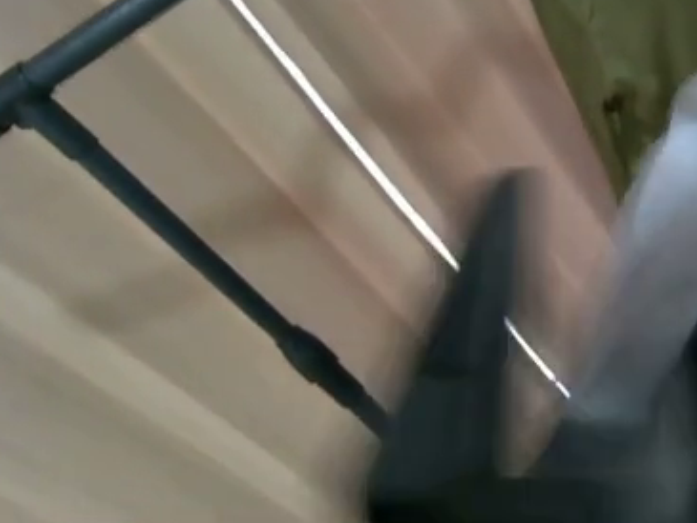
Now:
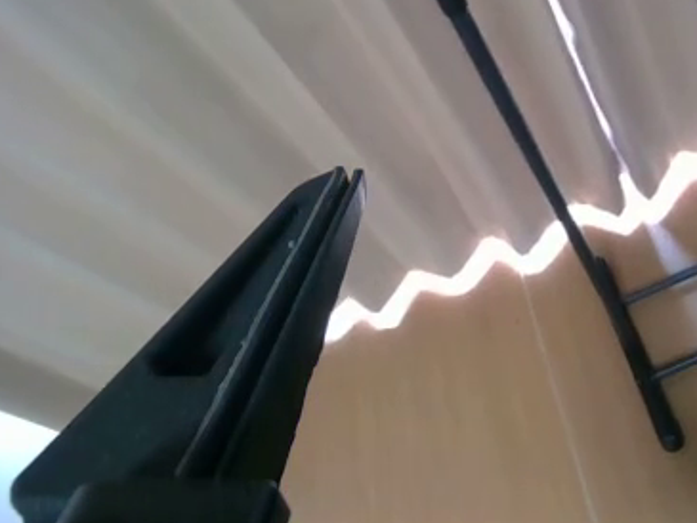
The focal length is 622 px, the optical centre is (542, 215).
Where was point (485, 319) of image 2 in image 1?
out of view
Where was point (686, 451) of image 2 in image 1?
out of view
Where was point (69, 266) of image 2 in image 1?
out of view
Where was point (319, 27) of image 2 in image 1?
[248, 382]
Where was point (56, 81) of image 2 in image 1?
out of view
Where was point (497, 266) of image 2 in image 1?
out of view
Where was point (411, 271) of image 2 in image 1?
out of view
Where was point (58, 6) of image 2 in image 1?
out of view
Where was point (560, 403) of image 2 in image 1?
out of view
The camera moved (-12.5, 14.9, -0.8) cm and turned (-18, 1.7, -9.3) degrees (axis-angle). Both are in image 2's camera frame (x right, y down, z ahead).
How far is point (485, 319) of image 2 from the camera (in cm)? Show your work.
Match in image 1: out of view, so can't triangulate
Estimated depth: about 127.8 cm
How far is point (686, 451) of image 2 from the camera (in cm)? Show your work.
Match in image 1: out of view, so can't triangulate
Estimated depth: about 100.8 cm
